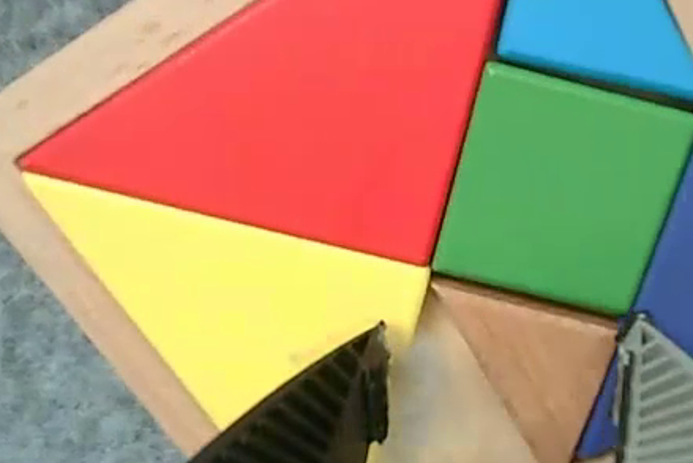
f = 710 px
Not the length, the width: how wide is the green square? Report lengths in inches. Leave out the unit. 1.3
Looking at this photo, what's the depth of the light blue triangle located at (588, 15)? Report lengths in inches. Leave out the unit. 4.1
